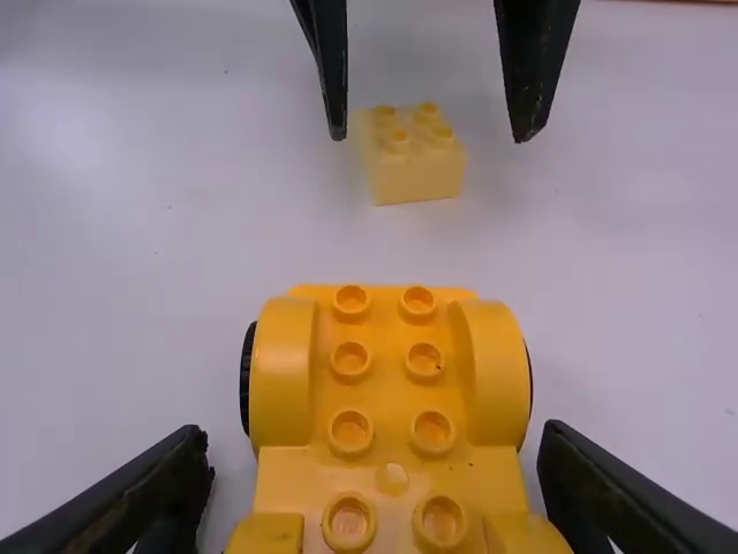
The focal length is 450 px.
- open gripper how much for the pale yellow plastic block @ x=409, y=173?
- 1.5 inches
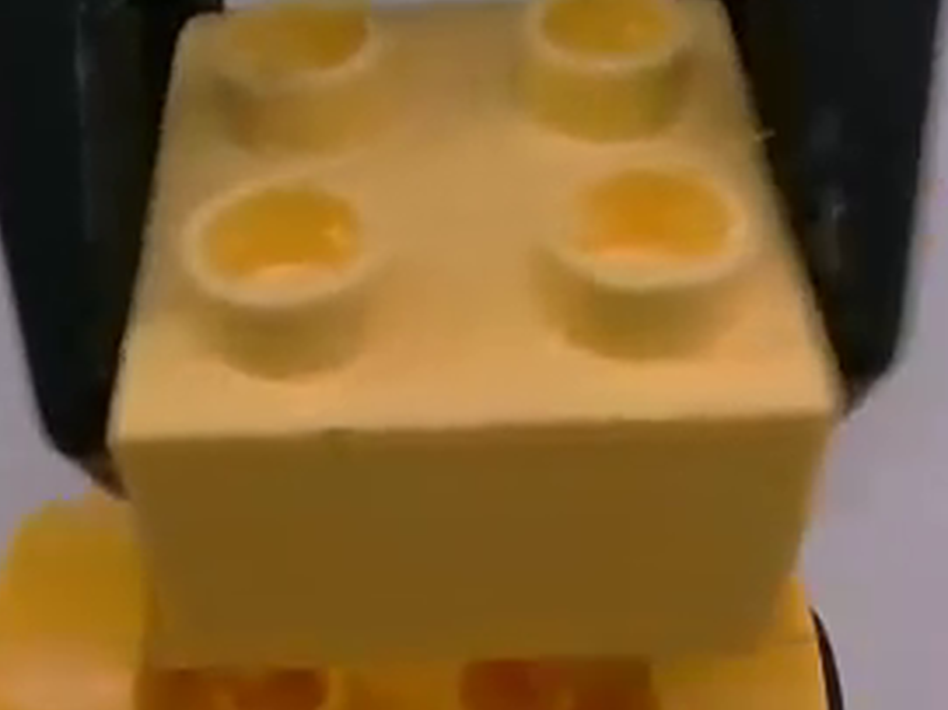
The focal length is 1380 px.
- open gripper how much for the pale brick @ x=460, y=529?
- 1.3 inches
